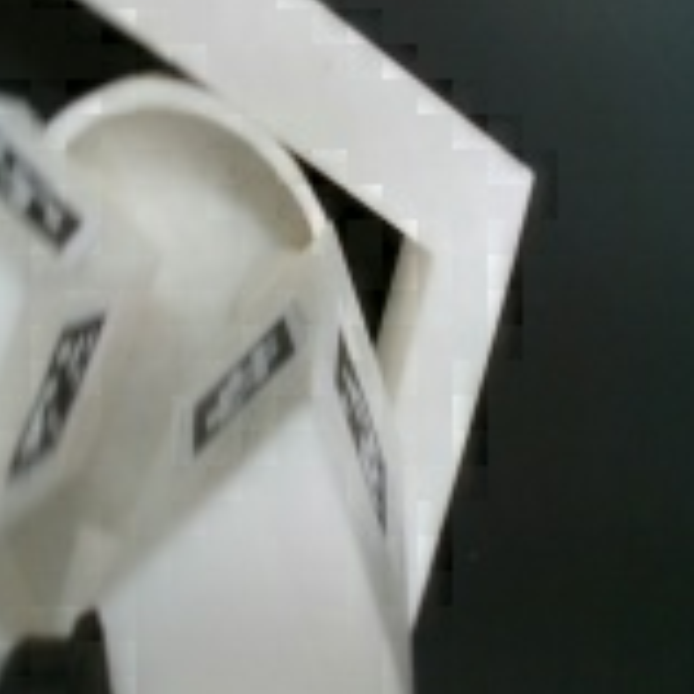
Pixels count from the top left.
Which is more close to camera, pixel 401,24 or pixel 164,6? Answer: pixel 164,6
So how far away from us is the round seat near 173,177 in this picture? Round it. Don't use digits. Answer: eighteen centimetres
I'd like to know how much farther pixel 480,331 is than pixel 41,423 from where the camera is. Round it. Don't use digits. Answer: four centimetres
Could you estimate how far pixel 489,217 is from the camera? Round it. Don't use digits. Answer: seventeen centimetres
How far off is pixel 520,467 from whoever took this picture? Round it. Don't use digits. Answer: twenty-two centimetres
